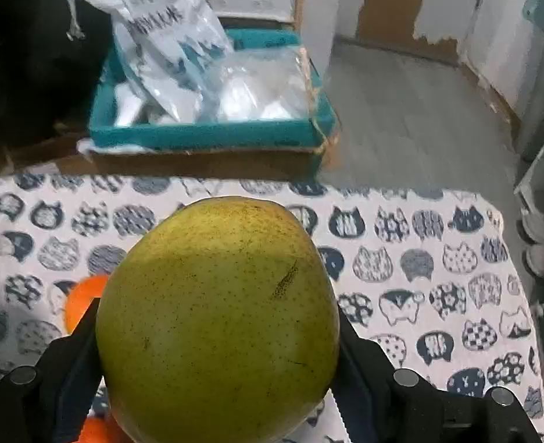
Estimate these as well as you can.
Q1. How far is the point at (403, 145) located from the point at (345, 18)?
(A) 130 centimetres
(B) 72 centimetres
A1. B

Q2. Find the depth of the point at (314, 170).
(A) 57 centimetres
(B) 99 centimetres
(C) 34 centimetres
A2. A

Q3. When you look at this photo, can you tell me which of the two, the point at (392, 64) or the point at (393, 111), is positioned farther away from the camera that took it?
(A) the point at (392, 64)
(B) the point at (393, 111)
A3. A

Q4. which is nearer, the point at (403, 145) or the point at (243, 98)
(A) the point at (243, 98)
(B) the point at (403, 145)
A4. A

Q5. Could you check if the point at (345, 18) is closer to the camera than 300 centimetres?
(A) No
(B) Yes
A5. B

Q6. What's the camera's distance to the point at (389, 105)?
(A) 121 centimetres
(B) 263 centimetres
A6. A

